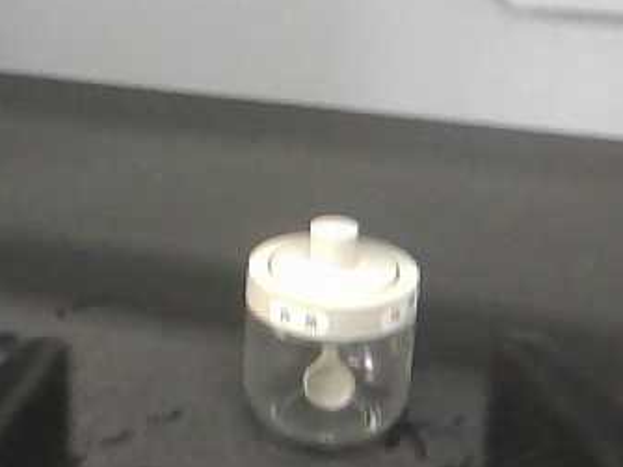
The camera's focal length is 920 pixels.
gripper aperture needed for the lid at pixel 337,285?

Best guess: 7.9 centimetres.

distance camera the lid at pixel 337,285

I'd say 41.0 centimetres.

